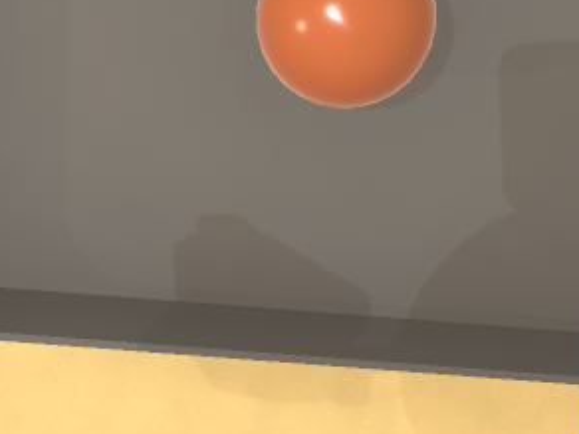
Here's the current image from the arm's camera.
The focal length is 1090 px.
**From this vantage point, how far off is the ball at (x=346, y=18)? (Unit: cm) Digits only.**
22.1

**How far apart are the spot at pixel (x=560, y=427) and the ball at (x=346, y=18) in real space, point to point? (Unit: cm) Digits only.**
14.3

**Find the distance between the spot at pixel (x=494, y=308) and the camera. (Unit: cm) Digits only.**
28.8

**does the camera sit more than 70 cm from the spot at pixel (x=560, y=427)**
No.

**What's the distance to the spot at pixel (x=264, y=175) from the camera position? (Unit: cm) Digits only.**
27.3

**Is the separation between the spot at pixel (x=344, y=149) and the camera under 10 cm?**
No.

